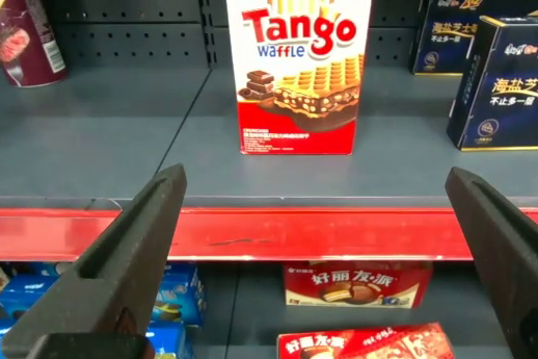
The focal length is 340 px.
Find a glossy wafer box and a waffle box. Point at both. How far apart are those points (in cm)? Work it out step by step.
Glossy wafer box: pixel (333, 284), depth ≈ 58.6 cm
Waffle box: pixel (299, 37), depth ≈ 23.5 cm
Gap across the image ≈ 28.1 cm
Depth gap = 58.6 - 23.5 = 35.1 cm
Distance = √(gap across the image² + depth gap²) = √(28.1² + 35.1²) = 45.0 cm
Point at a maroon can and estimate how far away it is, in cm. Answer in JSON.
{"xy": [10, 20], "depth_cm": 37.2}
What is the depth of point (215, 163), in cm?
28.3
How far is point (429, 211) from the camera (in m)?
0.241
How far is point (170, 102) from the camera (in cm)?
38.3
